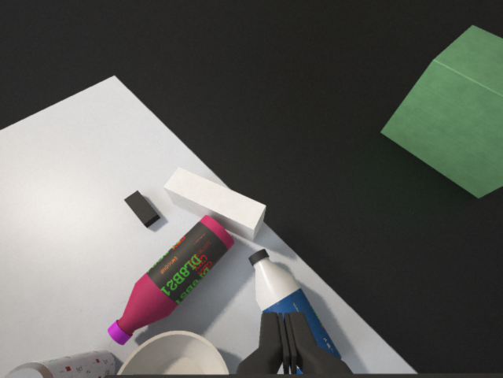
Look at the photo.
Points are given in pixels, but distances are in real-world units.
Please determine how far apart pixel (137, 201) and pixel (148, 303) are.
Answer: ~18.3cm.
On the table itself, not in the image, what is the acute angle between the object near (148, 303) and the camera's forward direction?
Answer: ~37°.
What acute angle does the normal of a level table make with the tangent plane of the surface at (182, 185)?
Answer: ~90°.
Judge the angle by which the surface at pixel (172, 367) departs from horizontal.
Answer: ~0°.
